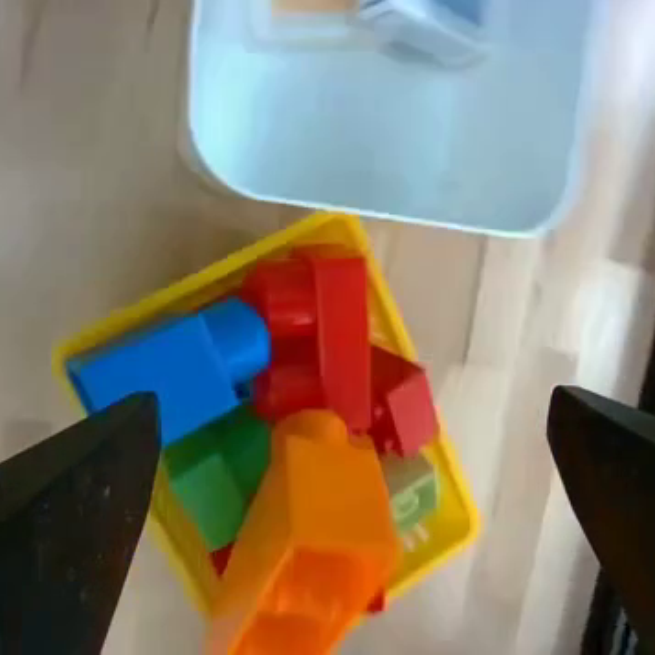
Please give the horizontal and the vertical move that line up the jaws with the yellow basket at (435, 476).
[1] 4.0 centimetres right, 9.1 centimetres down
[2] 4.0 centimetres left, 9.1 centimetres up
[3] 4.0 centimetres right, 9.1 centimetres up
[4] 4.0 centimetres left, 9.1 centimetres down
1

